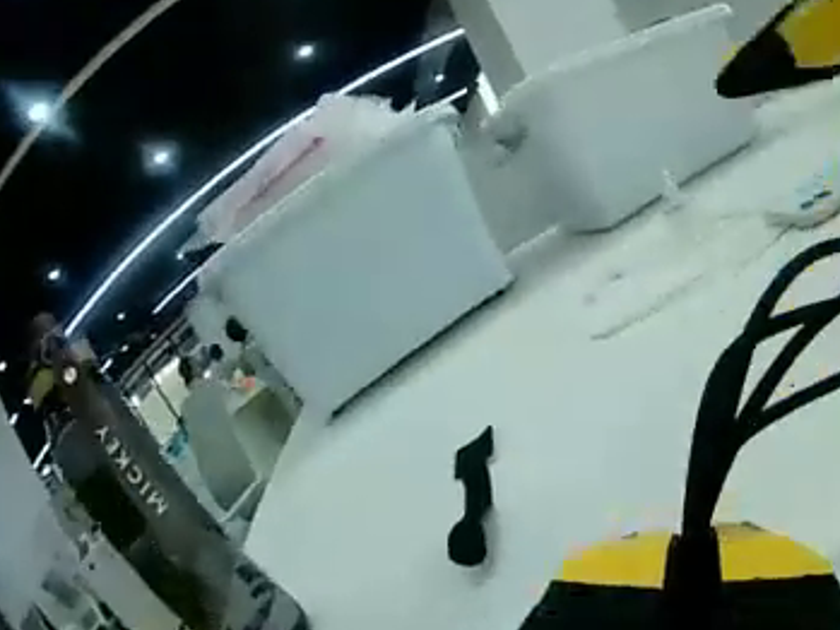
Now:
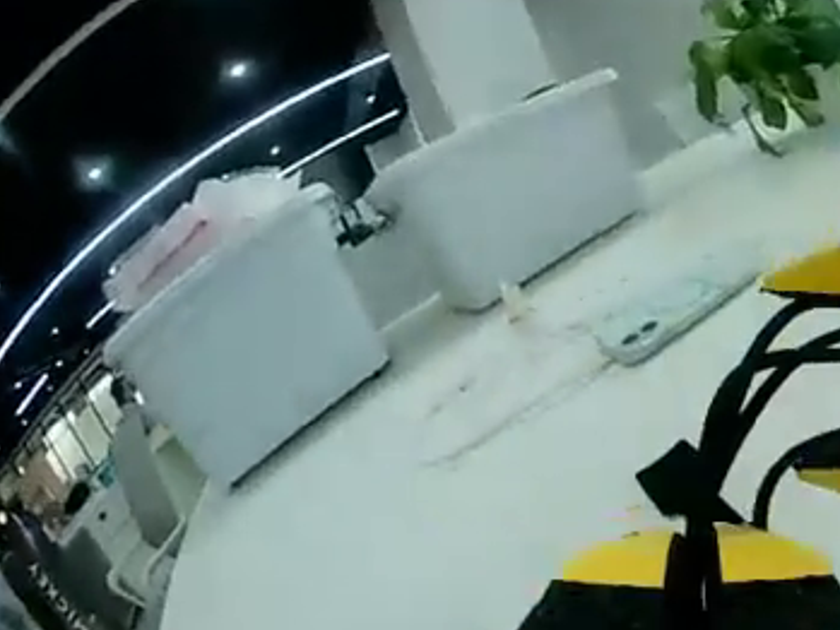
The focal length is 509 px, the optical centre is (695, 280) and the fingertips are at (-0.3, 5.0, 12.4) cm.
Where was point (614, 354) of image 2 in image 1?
[792, 220]
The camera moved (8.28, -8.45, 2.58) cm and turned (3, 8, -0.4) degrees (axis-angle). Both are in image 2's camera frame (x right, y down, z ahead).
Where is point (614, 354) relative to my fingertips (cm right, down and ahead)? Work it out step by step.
Same point in image 1: (792, 220)
Lens distortion: small
With the camera's turn undone = (792, 220) rotated by (-3, -8, 0.4) degrees = (720, 248)
Disparity in x = 720 - 614 = 106 px
Pixels from centre = 720 - 695 = 25 px
Depth = (focal length × move right - pixels from centre × move ahead) / disparity = (509 × 8.28 - 25 × 2.58) / 106 = (4214.52 - 64.5) / 106 = 4150.02 / 106 = 39.2 cm
Right of the camera = (x - centre x) × depth / focal length = (614 - 695) × 39.2 / 509 = -6.2 cm
Down from the camera = (y - centre y) × depth / focal length = (354 - 280) × 39.2 / 509 = 5.7 cm
From the fingertips = (right, down, depth) - fingertips = (-6.2, 5.7, 39.2) - (-0.3, 5.0, 12.4) = (-5.9, 0.7, 26.8) cm
Is that point where the fingertips would close? no
